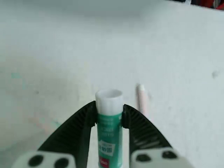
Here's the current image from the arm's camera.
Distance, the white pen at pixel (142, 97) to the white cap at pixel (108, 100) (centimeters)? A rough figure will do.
23
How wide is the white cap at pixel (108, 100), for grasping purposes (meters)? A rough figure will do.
0.02
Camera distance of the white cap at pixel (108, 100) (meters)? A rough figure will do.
0.12
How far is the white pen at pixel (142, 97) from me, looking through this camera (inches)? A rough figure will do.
13
